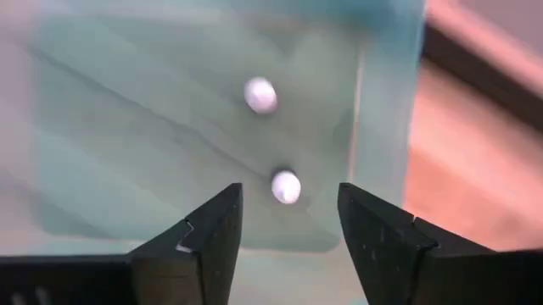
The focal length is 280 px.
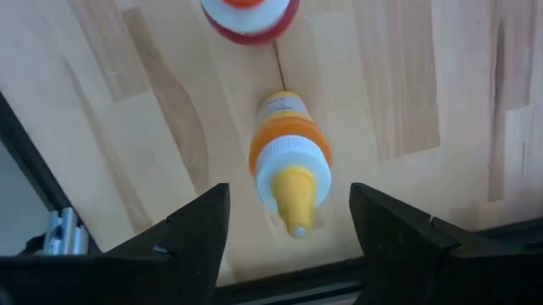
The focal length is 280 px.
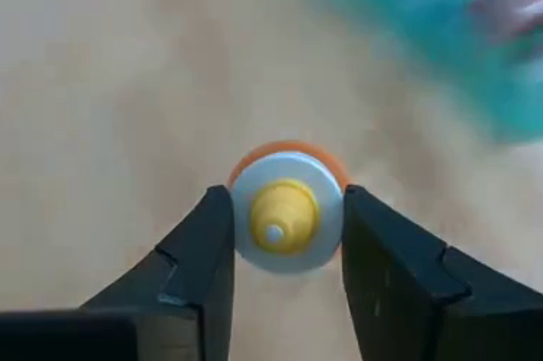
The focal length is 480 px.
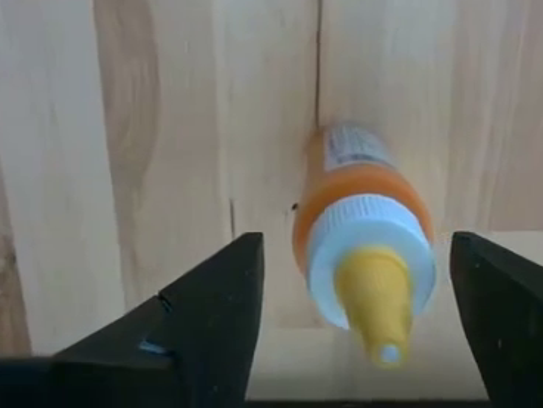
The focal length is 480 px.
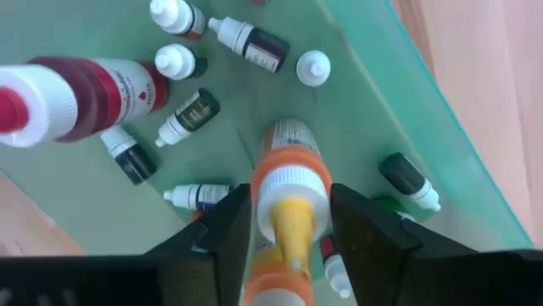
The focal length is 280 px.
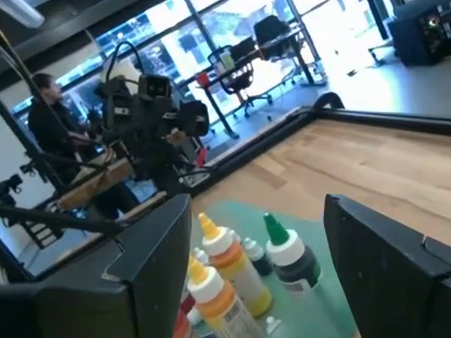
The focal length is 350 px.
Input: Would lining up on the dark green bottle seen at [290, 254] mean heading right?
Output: Yes.
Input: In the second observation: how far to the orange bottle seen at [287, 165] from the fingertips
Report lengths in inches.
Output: 0.9 in.
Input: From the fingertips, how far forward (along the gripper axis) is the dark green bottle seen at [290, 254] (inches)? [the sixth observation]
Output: 5.0 in.
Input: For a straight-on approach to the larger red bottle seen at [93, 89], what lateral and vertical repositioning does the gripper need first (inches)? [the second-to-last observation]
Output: 3.3 in left / 1.6 in up.
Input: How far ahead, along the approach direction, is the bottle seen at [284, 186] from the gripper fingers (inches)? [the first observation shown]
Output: 2.2 in.
